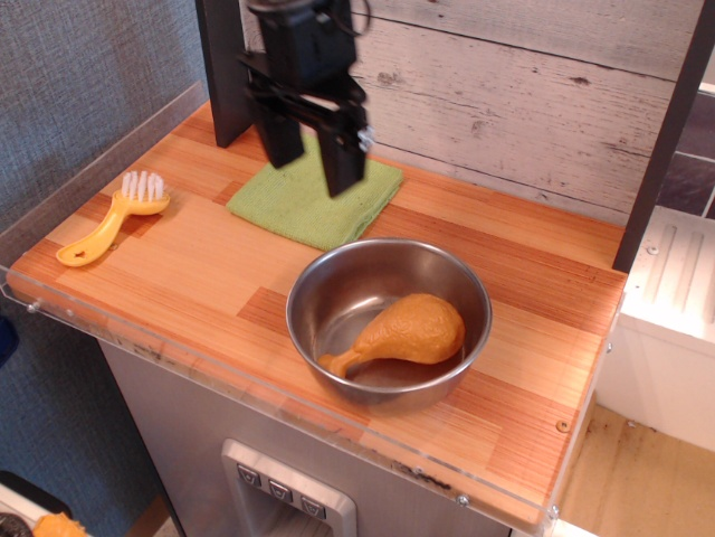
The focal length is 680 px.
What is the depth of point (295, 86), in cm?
37.8
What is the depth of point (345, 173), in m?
0.41
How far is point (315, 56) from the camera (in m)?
0.37
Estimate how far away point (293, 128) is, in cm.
43.8
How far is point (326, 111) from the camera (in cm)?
39.1
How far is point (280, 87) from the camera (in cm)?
38.4
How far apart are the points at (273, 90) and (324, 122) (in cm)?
6.3
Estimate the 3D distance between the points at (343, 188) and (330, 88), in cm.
6.0
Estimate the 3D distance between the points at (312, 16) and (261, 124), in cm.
8.4
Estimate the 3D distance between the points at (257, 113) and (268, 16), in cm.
8.0
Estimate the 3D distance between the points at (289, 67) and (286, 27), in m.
0.02
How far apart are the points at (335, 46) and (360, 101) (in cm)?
4.4
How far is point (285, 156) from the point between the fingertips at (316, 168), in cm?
2.6
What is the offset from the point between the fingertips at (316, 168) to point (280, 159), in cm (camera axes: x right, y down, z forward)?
-2.4, -0.7, 1.1
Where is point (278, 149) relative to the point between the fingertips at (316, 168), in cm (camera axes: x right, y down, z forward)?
-2.5, -1.3, 0.6
